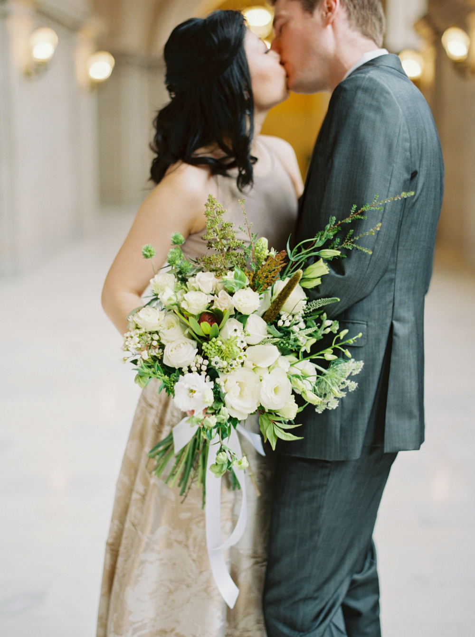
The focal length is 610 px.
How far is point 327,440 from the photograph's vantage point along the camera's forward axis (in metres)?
1.66

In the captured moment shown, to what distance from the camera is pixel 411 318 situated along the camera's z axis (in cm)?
167

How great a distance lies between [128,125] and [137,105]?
2.32 feet

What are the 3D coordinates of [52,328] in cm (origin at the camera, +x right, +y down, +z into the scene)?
(-190, 10, 621)

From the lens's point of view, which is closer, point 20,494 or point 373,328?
point 373,328

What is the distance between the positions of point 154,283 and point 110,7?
696 inches

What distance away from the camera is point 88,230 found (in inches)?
493

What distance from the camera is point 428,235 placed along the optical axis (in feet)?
5.50

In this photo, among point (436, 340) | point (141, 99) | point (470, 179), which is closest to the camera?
point (436, 340)

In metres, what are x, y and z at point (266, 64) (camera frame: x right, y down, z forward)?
(0.09, -0.77, 1.84)

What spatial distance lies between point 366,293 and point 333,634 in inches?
42.0

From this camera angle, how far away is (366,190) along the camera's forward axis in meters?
1.49

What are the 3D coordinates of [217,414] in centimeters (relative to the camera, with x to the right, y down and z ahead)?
(-4, 21, 133)

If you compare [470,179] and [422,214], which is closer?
[422,214]

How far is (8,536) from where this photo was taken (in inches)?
120

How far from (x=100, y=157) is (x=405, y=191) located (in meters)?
17.7

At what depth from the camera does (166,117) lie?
1919 mm

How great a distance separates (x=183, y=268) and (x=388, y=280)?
58 centimetres

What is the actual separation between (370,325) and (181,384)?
592mm

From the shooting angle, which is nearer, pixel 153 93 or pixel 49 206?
pixel 49 206

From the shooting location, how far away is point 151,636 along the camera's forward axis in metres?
1.88

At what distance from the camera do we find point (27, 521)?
3162 millimetres

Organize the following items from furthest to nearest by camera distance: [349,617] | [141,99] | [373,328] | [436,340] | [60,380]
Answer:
[141,99], [436,340], [60,380], [349,617], [373,328]
